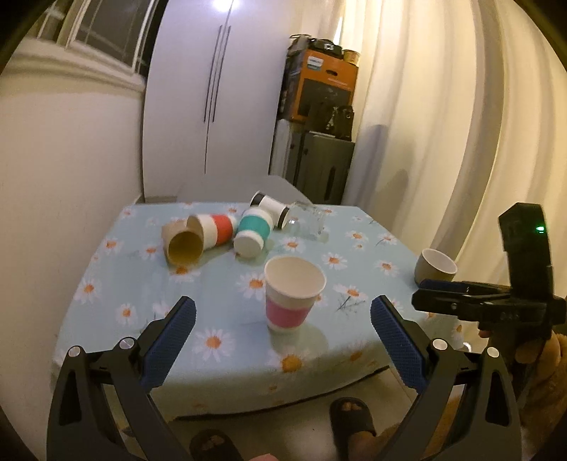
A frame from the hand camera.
Which sits closer to the camera, the pink-banded cup seen at 289,298 or pixel 226,330, in this frame?

the pink-banded cup seen at 289,298

Which sits closer to the camera, the table seen at 117,284 or pixel 255,87, in this frame?

the table seen at 117,284

Which sits closer to the camera, pixel 177,145 or the brown cup seen at 184,245, in this frame?

the brown cup seen at 184,245

